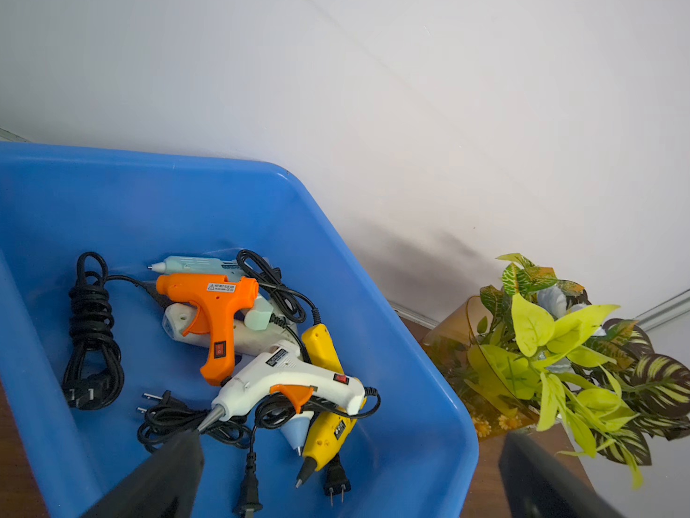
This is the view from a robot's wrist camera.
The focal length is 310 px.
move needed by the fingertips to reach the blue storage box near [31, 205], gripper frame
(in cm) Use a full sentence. Getting the fingertips onto the blue storage box near [31, 205] requires moving 24.0 cm to the left, 1.5 cm up and 17.1 cm forward.
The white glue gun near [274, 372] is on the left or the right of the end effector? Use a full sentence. Measured against the claw, the white glue gun near [274, 372] lies left.
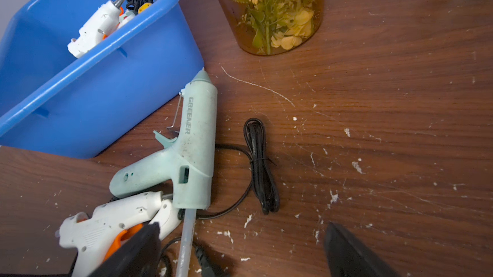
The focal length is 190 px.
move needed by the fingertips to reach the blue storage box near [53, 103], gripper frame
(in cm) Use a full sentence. Getting the fingertips onto the blue storage box near [53, 103] requires moving 21.8 cm to the left, 1.1 cm up and 14.6 cm forward.
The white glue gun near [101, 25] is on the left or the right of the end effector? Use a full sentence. Measured against the claw, the white glue gun near [101, 25] lies left.
